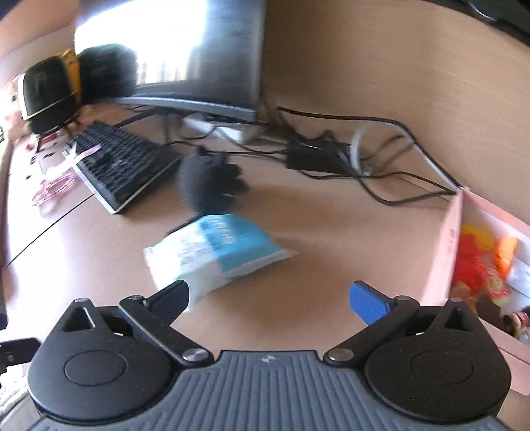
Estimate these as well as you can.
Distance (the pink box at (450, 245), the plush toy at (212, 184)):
259 mm.
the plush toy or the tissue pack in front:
The tissue pack.
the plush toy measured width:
70 mm.
